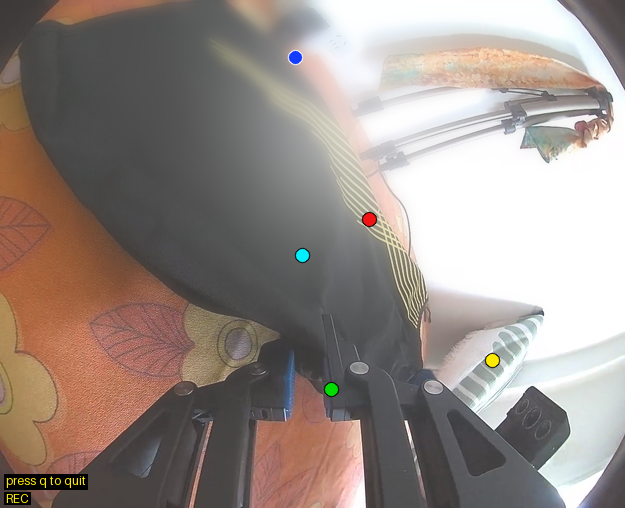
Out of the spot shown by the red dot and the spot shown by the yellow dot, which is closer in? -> The spot shown by the red dot.
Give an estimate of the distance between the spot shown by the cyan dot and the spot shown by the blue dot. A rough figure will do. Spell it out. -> Twenty-five centimetres.
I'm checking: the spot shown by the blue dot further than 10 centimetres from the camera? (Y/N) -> Y.
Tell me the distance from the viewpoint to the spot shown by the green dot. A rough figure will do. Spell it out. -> Seven centimetres.
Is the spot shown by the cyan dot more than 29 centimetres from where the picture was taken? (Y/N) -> N.
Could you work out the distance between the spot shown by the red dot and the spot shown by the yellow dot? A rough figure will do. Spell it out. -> Sixty-two centimetres.
